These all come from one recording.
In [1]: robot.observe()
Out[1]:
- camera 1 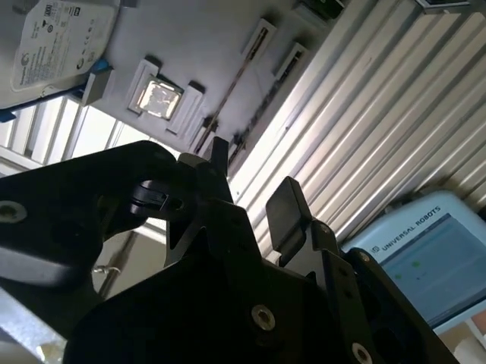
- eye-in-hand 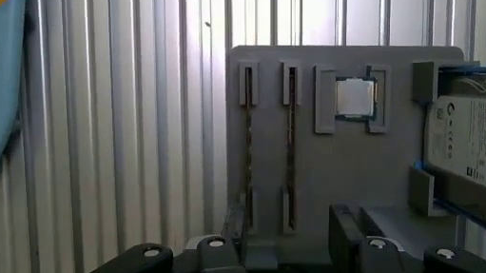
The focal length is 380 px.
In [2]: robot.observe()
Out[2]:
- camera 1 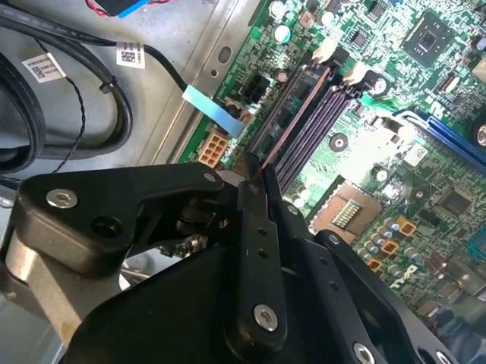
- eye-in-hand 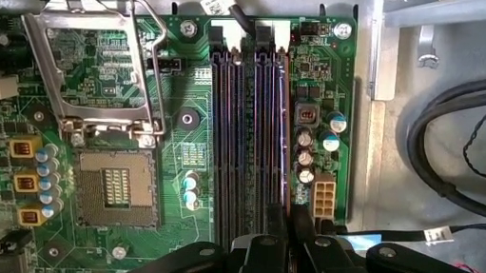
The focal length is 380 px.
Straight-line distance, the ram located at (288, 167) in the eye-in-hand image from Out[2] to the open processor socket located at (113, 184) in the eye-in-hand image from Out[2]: 0.091m.
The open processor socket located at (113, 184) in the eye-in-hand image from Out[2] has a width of 0.040m.
